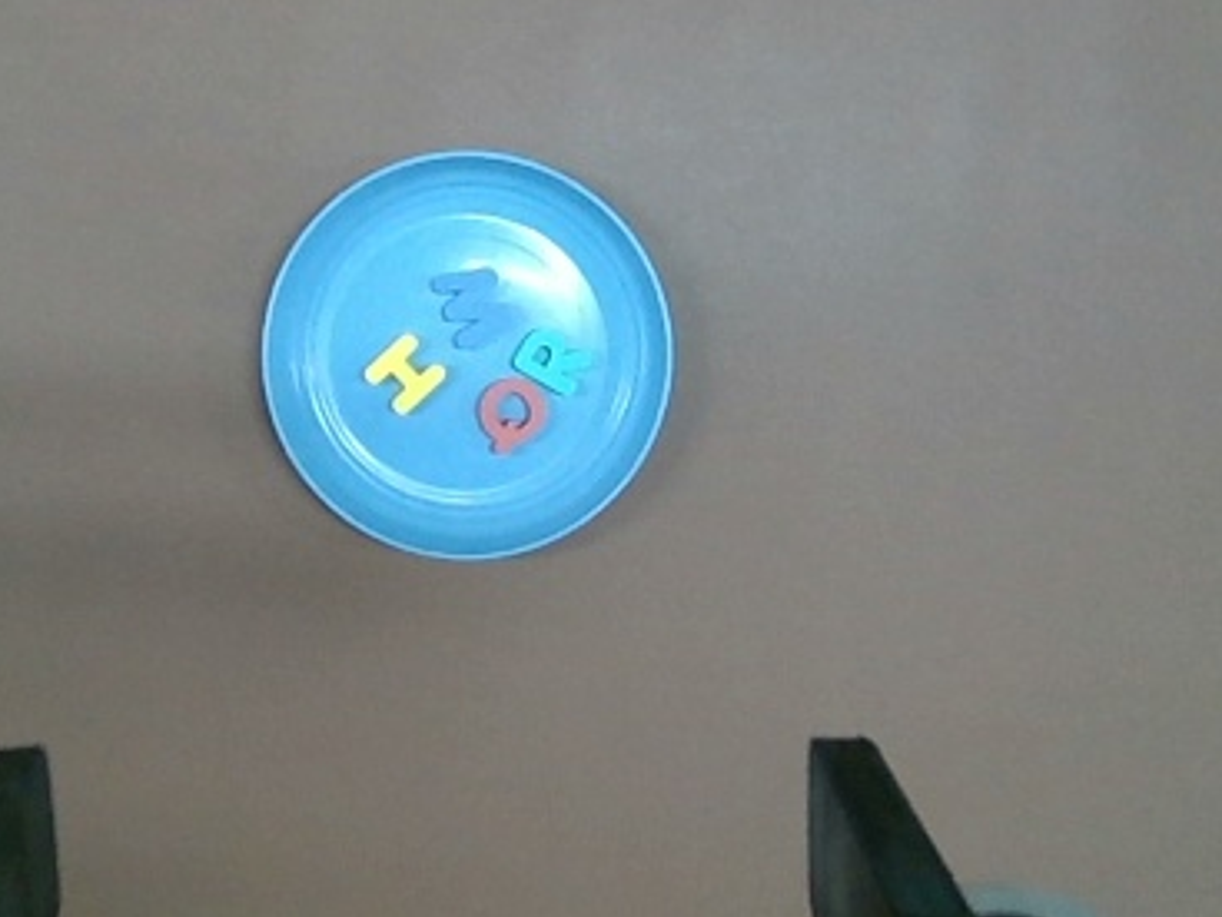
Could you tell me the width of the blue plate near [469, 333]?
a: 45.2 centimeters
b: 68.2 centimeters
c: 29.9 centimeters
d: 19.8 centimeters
d
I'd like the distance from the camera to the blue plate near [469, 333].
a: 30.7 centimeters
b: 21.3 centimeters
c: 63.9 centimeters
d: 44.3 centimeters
c
